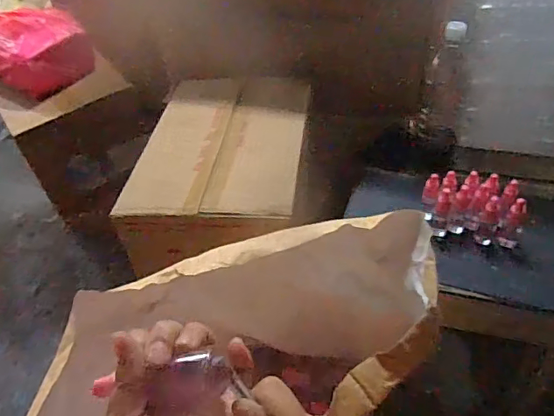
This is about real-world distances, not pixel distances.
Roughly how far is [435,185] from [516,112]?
1.388 ft

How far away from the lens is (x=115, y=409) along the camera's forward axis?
10.39 inches

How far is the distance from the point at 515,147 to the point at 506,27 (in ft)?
0.837

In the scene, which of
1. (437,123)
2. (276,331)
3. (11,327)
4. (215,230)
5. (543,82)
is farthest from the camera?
(11,327)

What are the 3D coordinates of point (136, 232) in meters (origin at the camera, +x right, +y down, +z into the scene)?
(-0.214, 0.037, 0.748)

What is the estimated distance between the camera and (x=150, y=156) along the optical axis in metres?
0.811

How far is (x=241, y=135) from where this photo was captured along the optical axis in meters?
0.844

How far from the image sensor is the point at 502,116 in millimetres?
1075

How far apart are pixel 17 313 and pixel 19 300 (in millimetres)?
35

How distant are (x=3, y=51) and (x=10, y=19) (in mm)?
93

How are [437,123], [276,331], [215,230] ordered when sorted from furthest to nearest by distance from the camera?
[437,123] > [215,230] > [276,331]

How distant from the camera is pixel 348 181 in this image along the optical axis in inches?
35.08

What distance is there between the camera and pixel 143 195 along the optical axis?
755 millimetres

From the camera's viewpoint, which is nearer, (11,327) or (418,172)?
(418,172)

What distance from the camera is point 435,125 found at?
86.1cm

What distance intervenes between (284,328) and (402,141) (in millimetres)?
408

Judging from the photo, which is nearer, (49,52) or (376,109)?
(376,109)

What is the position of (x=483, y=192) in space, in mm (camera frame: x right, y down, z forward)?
(308, -24, 740)

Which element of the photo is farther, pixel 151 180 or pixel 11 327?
pixel 11 327

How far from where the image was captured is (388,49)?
88.0cm

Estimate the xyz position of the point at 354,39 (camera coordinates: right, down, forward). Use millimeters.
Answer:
(140, -305, 897)

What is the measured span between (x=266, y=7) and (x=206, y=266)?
61.5cm

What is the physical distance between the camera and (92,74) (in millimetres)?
1194
